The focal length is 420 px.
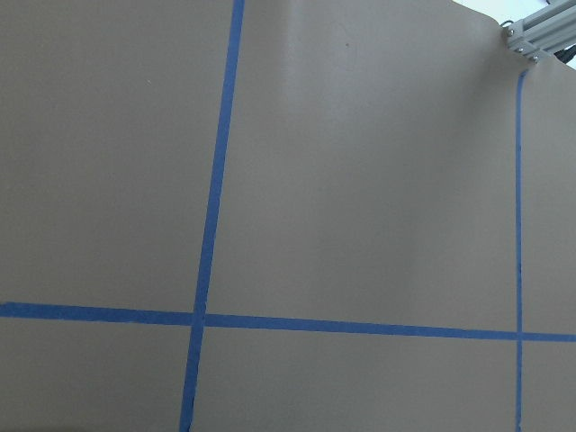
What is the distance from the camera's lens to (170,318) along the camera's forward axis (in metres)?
0.322

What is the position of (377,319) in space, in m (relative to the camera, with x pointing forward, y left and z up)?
(0.412, -0.088, -0.100)

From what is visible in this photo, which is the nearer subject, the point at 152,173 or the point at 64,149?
the point at 64,149

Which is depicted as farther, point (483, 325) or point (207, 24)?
point (483, 325)

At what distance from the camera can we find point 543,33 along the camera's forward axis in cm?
51.7

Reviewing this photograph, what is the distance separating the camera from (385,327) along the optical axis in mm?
416

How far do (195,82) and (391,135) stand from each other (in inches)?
8.35

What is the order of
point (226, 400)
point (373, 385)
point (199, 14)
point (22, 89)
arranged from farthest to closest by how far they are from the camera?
1. point (373, 385)
2. point (199, 14)
3. point (226, 400)
4. point (22, 89)

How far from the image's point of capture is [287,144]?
1.265 ft

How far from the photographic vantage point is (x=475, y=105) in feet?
1.687

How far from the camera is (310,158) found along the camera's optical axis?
395 mm

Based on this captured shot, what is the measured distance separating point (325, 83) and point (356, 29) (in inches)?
3.10

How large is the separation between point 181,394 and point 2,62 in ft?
0.889

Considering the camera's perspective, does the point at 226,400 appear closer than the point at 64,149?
No

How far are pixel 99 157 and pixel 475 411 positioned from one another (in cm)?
45.7

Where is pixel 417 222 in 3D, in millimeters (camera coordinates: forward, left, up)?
(449, -138, -5)

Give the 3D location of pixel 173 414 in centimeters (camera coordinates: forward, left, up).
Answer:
(31.5, 8.7, -14.8)

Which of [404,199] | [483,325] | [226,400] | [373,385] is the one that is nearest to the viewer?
[226,400]

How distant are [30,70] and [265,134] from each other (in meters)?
0.183

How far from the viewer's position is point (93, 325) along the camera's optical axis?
297 mm

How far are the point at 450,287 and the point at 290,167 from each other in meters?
0.229

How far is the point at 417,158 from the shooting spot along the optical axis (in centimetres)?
45.9

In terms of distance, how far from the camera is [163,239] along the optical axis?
0.325m
